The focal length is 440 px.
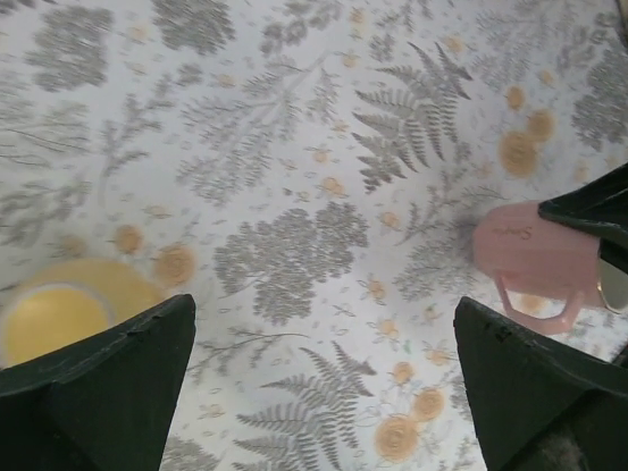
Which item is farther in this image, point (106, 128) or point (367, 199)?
point (367, 199)

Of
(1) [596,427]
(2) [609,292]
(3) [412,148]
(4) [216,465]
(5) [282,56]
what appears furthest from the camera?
(3) [412,148]

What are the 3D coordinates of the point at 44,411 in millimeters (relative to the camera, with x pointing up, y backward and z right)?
(-28, -71, -43)

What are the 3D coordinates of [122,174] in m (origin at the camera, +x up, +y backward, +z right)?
(0.046, -0.334, -0.143)

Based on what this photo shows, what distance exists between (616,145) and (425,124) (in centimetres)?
22.8

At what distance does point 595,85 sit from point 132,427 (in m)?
0.531

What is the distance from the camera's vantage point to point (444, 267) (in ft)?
1.311

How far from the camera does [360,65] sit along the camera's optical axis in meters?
0.389

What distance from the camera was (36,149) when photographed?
0.321 metres

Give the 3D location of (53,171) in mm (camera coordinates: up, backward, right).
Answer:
(46, -322, -186)

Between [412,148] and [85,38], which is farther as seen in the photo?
[412,148]

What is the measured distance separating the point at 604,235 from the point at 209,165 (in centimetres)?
28.0

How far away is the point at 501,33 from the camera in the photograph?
429mm

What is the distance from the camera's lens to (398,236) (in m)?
0.389

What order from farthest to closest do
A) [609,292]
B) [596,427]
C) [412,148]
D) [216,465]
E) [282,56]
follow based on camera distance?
[412,148]
[282,56]
[216,465]
[609,292]
[596,427]

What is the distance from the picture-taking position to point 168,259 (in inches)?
13.35

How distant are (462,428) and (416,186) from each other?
22.6cm

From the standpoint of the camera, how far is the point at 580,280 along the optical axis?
0.289 metres

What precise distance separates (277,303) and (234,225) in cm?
7.2

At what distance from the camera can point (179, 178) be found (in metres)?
0.344

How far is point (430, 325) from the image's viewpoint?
0.393 meters

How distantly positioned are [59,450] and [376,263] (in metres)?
0.323

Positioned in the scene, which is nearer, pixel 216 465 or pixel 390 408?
pixel 216 465
